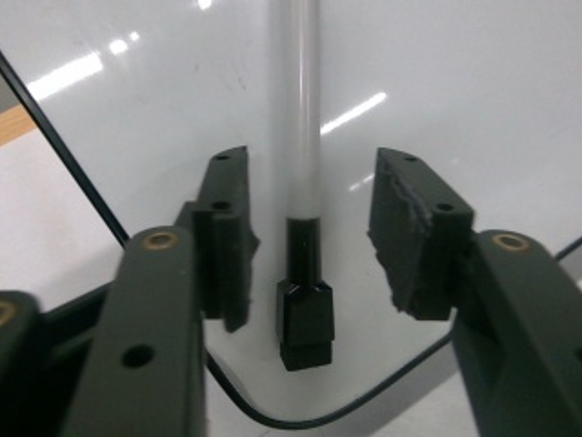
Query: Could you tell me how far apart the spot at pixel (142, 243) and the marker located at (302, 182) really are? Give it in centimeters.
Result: around 5.2 centimeters
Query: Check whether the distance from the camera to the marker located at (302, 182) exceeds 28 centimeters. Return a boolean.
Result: false
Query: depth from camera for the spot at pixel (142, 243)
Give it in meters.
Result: around 0.077 meters
